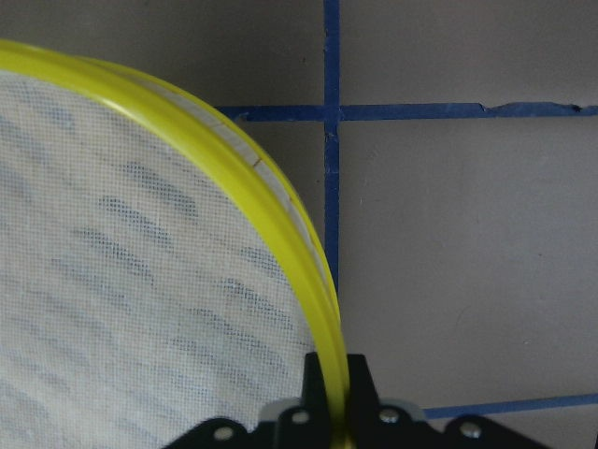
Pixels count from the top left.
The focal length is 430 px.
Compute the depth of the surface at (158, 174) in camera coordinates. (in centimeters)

13.9

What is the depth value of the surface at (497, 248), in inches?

12.6

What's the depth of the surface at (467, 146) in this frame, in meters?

0.299

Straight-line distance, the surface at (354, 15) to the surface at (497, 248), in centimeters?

19.2

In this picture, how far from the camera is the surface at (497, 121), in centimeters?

29.7

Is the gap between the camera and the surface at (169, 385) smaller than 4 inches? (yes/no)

no

